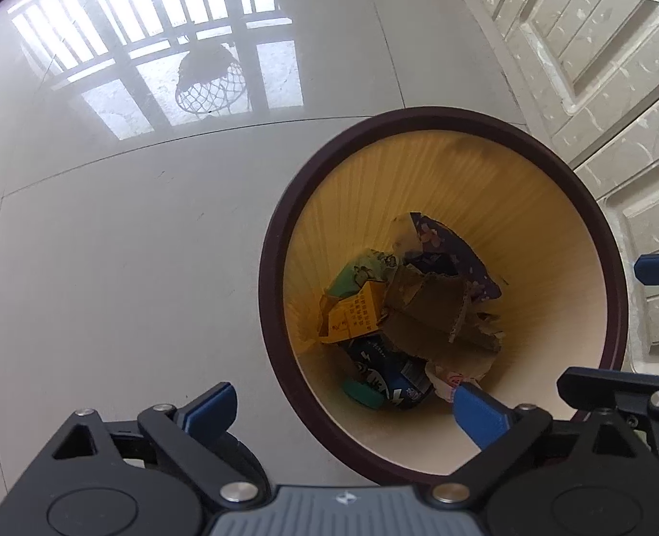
Q: Camera-to-point at (375, 91) range?
(A) 18.3 cm (B) 54.9 cm (C) 31.7 cm (D) 95.0 cm
A: (B)
Q: Find the depth of the point at (433, 427).
(A) 28.2 cm (B) 44.5 cm (C) 17.9 cm (D) 11.3 cm
A: (A)
Q: camera to the point at (65, 451) distance pls
(A) 1.7 cm (B) 6.7 cm (C) 13.6 cm (D) 3.4 cm
A: (B)
Q: The point at (341, 292) and the point at (599, 267): which one is nearer to the camera?
(A) the point at (341, 292) (B) the point at (599, 267)
A: (B)
Q: Roughly how far is the point at (341, 292) from the point at (599, 267) in the actual scene?
(A) 50.1 cm (B) 29.4 cm (C) 85.5 cm
A: (B)
Q: depth from camera for the point at (125, 62)
(A) 58.1 cm (B) 98.6 cm
A: (A)
Q: So how far is the point at (433, 427) from the point at (65, 451)?
(A) 58.2 cm (B) 118.9 cm (C) 28.5 cm (D) 242.9 cm
A: (C)
Q: Measure how far the point at (125, 62) and the point at (57, 464) are from each other.
(A) 771.9 cm (B) 364.0 cm (C) 171.7 cm (D) 81.0 cm
A: (D)
